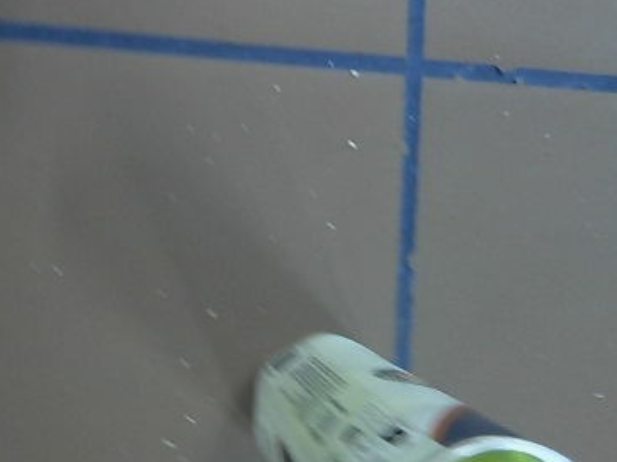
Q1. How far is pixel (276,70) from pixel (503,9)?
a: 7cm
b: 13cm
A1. b

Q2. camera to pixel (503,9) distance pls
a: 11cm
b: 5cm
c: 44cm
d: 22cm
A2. c

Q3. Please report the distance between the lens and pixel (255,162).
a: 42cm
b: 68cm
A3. a

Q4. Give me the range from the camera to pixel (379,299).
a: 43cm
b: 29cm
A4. a

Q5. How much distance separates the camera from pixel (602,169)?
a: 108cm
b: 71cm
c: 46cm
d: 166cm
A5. c

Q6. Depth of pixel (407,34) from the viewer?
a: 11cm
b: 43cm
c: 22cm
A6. b

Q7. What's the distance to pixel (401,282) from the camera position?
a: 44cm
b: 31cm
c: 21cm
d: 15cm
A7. a

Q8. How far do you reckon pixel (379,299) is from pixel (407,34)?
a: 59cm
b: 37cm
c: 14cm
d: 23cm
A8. c

